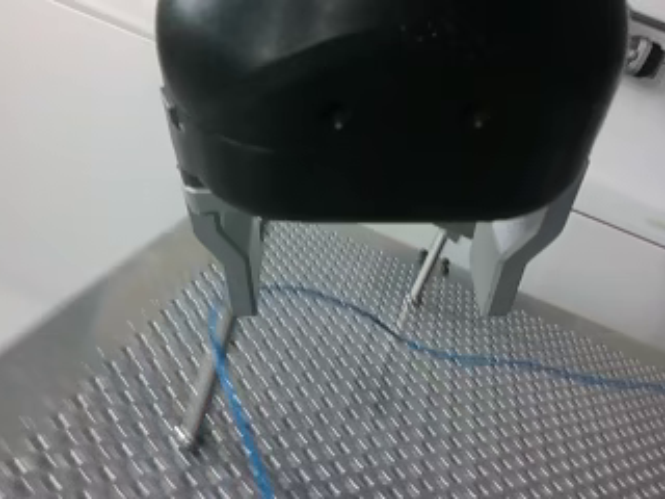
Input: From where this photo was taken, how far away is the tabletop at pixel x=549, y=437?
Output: 1.7 ft from the camera.
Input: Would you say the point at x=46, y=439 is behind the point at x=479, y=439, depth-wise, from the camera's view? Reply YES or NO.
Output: NO
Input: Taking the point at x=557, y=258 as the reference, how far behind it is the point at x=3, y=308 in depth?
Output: 0.8 ft, approximately.
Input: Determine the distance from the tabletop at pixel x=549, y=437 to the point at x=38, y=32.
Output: I get 4.1 ft.
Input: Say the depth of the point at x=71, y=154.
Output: About 4.6 ft.
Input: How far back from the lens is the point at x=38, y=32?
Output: That's 4.3 ft.
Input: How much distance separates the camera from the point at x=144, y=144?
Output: Maybe 4.4 ft.
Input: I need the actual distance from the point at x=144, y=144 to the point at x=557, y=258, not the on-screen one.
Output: About 2.9 ft apart.
